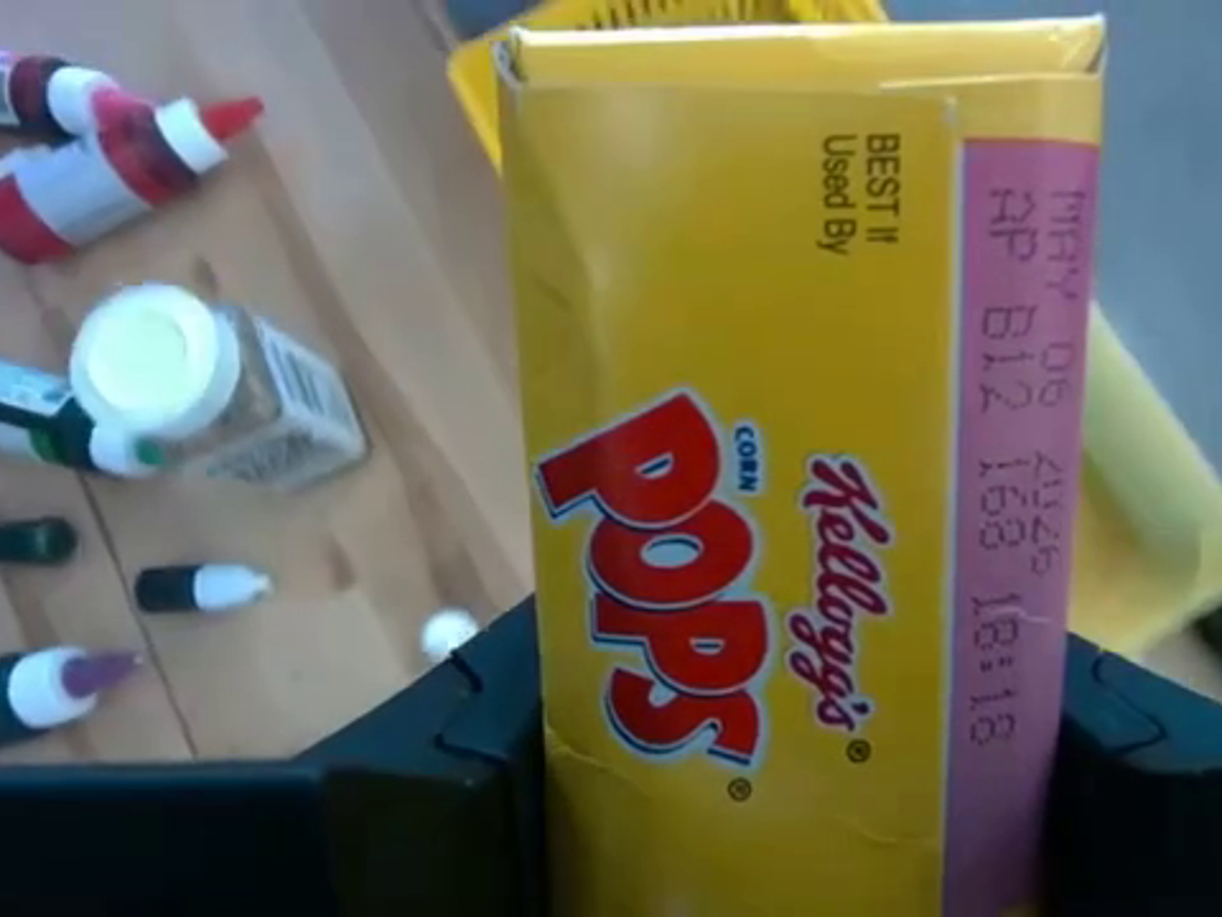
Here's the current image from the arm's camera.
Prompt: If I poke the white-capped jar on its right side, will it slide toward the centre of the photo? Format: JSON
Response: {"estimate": "no"}

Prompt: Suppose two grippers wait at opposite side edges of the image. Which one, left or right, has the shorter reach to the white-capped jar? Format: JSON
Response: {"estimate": "left"}

